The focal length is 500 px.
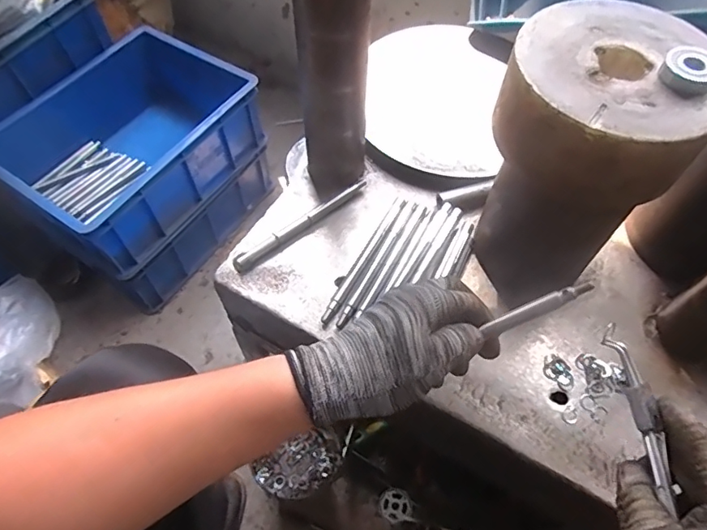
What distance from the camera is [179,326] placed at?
3.063ft

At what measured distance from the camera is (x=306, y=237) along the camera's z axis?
522mm

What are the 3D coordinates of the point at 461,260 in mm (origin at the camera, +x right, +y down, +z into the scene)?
(108, -4, 497)

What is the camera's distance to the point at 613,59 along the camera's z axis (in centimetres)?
35.3

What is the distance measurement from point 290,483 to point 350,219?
38.2 cm

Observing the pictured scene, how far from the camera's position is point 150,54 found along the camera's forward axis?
3.126 ft

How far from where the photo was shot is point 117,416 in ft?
1.048

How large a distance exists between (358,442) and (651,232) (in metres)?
0.535

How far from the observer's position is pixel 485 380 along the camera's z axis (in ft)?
1.457

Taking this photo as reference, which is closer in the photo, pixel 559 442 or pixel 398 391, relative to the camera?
pixel 398 391

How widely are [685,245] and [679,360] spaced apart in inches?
4.36

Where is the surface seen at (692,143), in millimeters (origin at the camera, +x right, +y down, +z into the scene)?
(210, -76, 306)

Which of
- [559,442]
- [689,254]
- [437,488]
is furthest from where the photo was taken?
[437,488]

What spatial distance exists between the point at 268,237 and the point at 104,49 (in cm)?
64.2

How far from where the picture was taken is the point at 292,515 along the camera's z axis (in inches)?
30.74

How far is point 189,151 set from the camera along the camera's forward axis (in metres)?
0.810

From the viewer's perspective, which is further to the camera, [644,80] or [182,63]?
[182,63]

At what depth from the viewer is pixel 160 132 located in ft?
3.446

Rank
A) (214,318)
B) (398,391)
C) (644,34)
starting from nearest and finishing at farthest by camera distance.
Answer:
(398,391) < (644,34) < (214,318)

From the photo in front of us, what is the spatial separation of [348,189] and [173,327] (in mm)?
556

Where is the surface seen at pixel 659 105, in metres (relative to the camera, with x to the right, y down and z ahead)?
(0.194, -0.101, 0.314)

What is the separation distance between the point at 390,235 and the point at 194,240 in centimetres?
54.4

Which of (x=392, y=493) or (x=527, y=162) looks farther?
(x=392, y=493)
